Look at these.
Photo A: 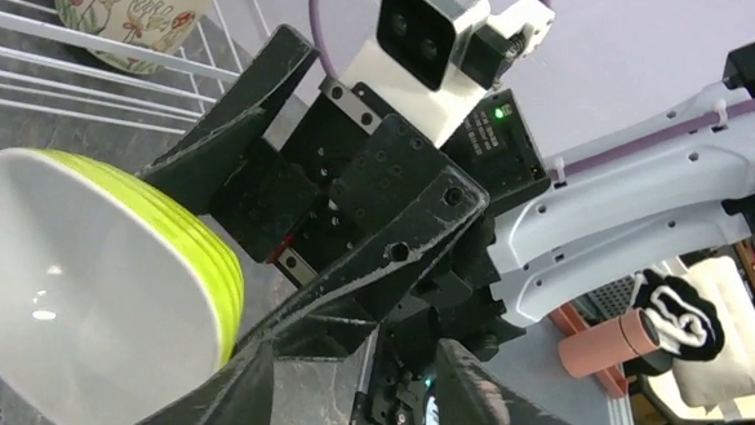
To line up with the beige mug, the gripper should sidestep left.
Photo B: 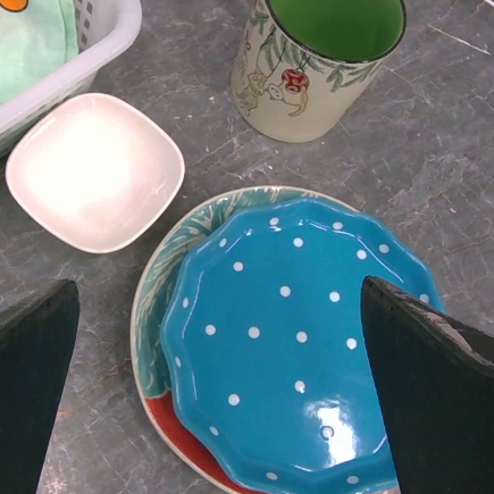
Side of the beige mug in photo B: right.
